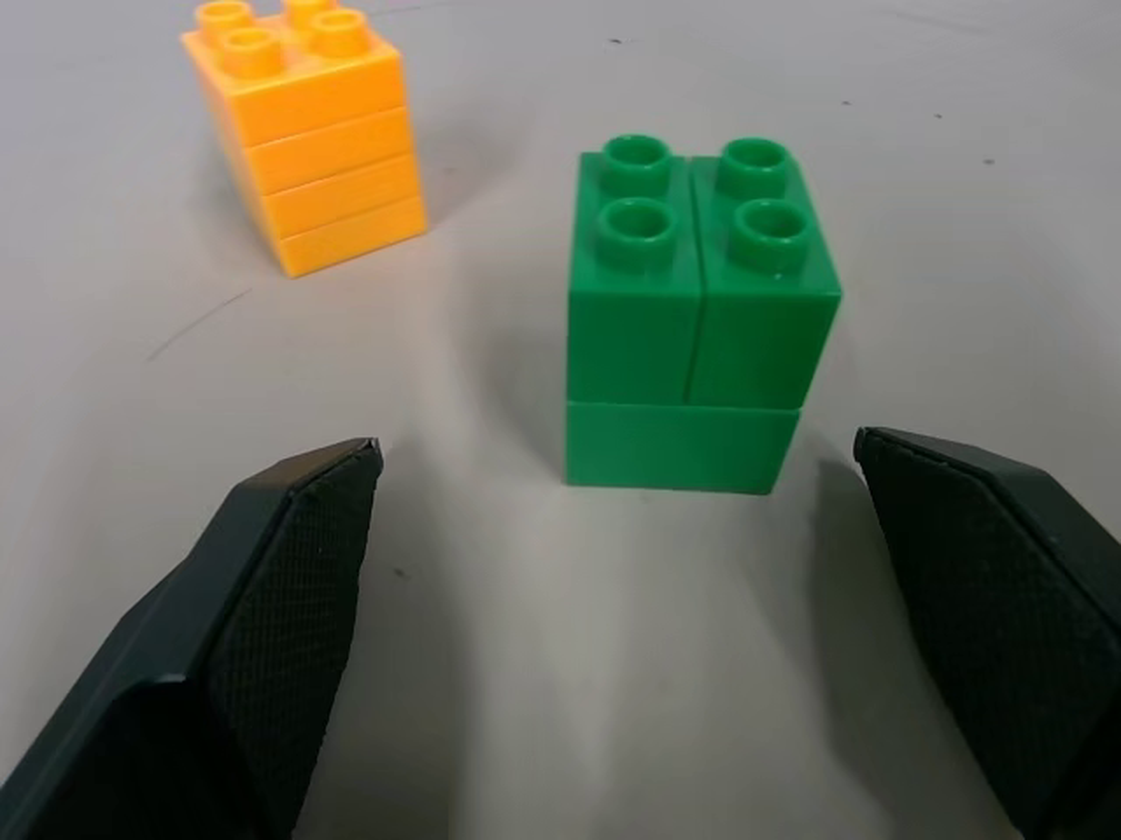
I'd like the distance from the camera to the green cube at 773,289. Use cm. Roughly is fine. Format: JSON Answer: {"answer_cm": 8}
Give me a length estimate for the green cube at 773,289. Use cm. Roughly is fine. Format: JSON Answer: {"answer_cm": 4}
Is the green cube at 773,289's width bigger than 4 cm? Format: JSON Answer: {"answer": false}
